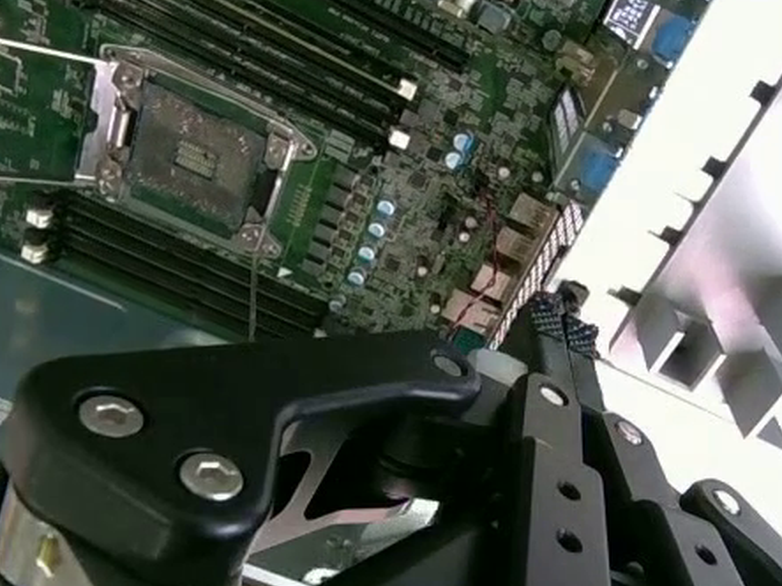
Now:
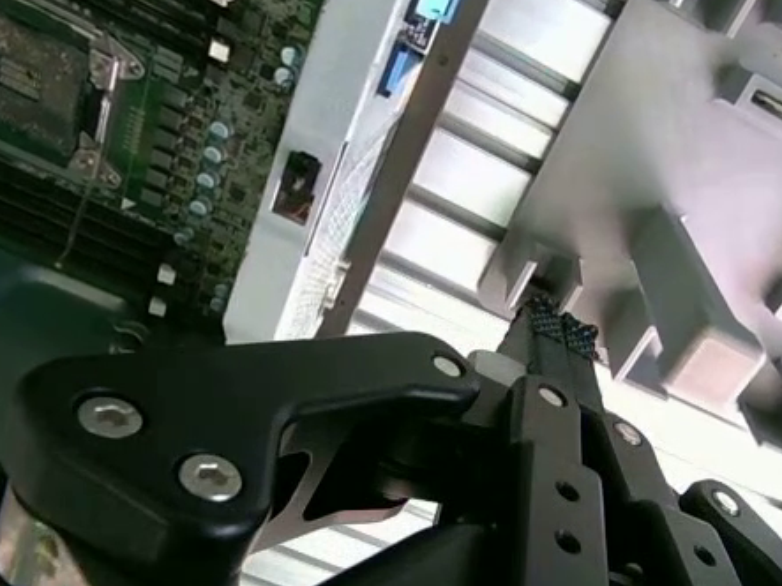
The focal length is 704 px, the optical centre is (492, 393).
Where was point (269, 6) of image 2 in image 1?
[443, 94]
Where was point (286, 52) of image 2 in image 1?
[459, 138]
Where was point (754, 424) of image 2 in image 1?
out of view
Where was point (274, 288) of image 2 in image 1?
hidden
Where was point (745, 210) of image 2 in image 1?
out of view
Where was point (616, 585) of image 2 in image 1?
on the gripper
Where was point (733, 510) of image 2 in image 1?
on the gripper
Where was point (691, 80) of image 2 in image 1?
out of view
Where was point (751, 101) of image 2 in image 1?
out of view
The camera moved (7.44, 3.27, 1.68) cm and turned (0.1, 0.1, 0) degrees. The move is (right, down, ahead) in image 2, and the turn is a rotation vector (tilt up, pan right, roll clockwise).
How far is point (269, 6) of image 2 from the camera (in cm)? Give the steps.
Same point in image 1: (443, 94)
Lens distortion: small
With the camera's turn undone = (443, 94) rotated by (-0.1, -0.1, 0) degrees = (442, 95)
Parallax in x = 442 - 269 = 173 px
Pixels from centre = 442 - 492 = -50 px
Depth = (focal length * move right - pixels from centre * move ahead) / parallax = (704 * 7.44 - (-50) * 1.68) / 173 = (5237.76 - (-84)) / 173 = 5321.76 / 173 = 30.8 cm
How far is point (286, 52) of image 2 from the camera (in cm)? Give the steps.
Same point in image 1: (459, 138)
Lens distortion: small
With the camera's turn undone = (459, 138) rotated by (-0.1, -0.1, 0) degrees = (458, 139)
Parallax in x = 458 - 286 = 172 px
Pixels from centre = 458 - 492 = -34 px
Depth = (focal length * move right - pixels from centre * move ahead) / parallax = (704 * 7.44 - (-34) * 1.68) / 172 = (5237.76 - (-57.12)) / 172 = 5294.88 / 172 = 30.8 cm
